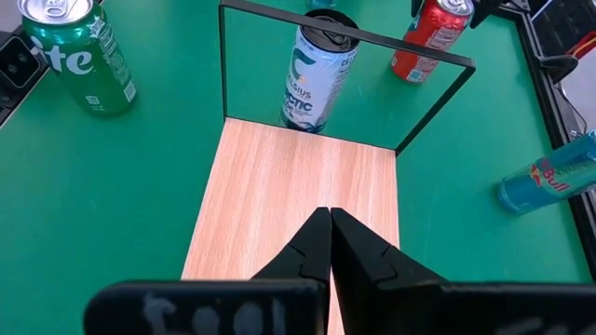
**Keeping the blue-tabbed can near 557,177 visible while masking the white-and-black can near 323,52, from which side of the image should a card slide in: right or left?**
Left

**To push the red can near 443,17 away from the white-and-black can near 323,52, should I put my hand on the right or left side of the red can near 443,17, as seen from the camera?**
Left

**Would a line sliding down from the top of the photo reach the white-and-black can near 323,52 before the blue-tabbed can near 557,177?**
Yes

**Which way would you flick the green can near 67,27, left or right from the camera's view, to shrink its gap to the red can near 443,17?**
Right

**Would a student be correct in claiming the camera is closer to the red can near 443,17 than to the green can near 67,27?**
No

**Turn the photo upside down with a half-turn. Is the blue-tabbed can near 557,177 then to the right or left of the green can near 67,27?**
Left

